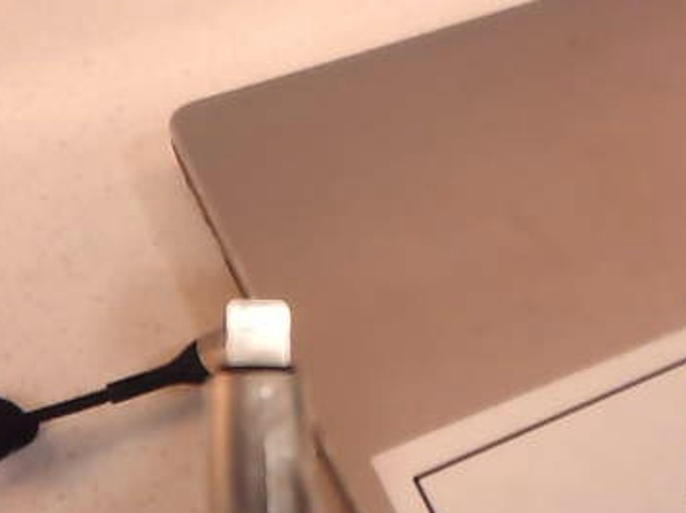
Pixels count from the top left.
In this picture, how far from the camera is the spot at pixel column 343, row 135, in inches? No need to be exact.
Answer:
10 inches.
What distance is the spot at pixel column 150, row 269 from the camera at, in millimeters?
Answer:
257 millimeters.
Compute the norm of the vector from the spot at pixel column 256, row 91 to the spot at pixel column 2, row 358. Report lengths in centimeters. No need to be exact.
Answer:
11 centimeters.
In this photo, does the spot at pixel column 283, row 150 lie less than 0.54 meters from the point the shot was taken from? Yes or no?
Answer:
Yes.
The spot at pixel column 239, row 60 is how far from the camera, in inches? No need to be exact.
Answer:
12 inches.
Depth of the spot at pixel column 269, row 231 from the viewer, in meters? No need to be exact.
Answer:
0.24 meters.
